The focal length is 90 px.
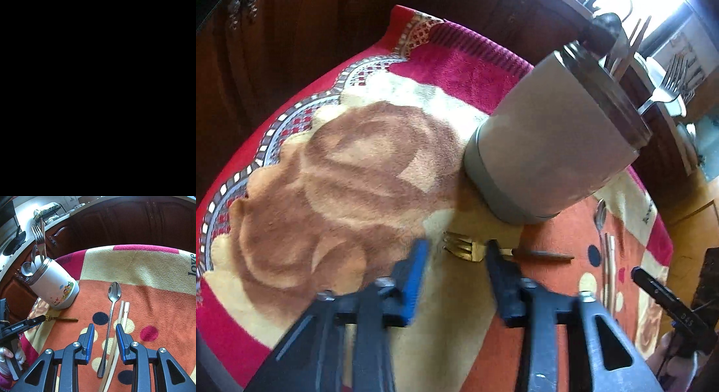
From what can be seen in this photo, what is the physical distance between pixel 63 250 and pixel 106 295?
86.4 centimetres

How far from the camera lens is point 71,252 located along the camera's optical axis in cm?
92.6

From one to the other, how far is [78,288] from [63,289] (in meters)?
0.052

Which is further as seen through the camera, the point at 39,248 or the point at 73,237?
the point at 73,237

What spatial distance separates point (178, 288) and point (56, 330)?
300 mm

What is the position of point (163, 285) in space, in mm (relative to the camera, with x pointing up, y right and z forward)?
(19, 127, 147)

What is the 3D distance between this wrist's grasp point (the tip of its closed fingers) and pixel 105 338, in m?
0.043

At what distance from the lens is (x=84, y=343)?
79mm

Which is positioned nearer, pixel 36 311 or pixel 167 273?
pixel 167 273

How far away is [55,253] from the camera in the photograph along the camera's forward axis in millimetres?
774

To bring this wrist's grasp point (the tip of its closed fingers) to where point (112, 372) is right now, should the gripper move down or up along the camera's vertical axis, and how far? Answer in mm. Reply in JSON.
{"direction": "down", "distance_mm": 78}

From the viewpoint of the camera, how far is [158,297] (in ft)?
0.482

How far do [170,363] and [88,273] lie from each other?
0.262 m

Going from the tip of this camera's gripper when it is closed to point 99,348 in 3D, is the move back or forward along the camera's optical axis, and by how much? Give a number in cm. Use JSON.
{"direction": "forward", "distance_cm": 2.3}

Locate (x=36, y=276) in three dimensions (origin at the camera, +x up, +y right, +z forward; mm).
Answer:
(41, -131, 165)

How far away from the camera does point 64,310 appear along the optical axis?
0.240 metres

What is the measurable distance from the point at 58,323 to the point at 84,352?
0.185 meters

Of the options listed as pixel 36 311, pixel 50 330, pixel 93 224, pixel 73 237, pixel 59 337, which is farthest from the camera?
pixel 73 237

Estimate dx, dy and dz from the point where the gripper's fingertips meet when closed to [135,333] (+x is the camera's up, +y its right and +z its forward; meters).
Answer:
(-0.017, 0.055, 0.011)

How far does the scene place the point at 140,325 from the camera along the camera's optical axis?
14.0 cm

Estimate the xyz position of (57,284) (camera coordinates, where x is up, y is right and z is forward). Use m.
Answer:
(0.024, -0.092, 0.200)

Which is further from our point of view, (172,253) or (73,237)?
(73,237)

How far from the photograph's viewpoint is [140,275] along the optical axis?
0.577 ft

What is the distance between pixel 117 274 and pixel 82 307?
11.3 cm

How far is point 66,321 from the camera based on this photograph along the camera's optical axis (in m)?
0.218

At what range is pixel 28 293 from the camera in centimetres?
63.9

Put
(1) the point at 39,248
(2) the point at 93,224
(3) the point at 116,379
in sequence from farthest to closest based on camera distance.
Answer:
(2) the point at 93,224 → (1) the point at 39,248 → (3) the point at 116,379
